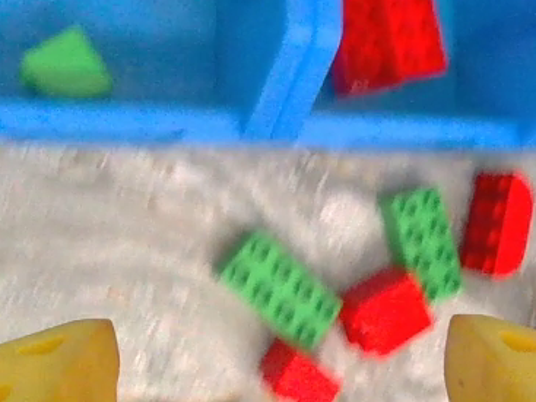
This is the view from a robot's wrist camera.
- Left or right: which way must the jaws travel to line up with the red brick near x=389, y=27?
A. left
B. right
- B. right
- How far away along the pointing direction is the red brick near x=389, y=27 from the gripper fingertips?
A. 17.6 cm
B. 34.9 cm
C. 24.8 cm
- C. 24.8 cm
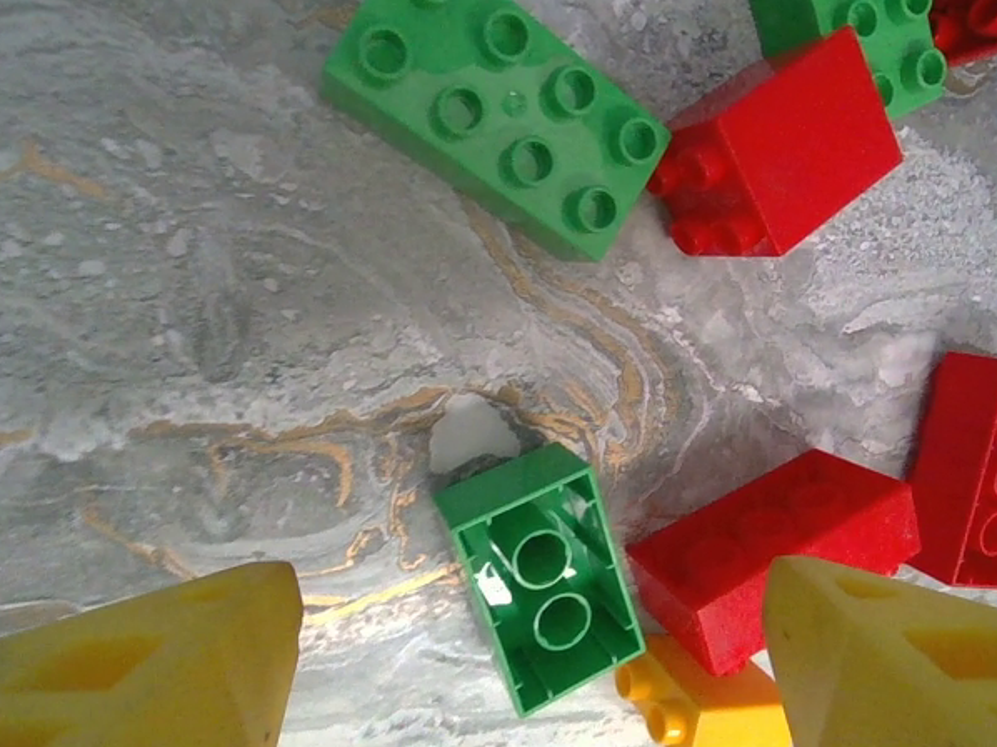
- How far away along the pointing direction is the upturned green brick near x=546, y=592 from the gripper fingertips?
A. 3.6 cm
B. 2.2 cm
- A. 3.6 cm
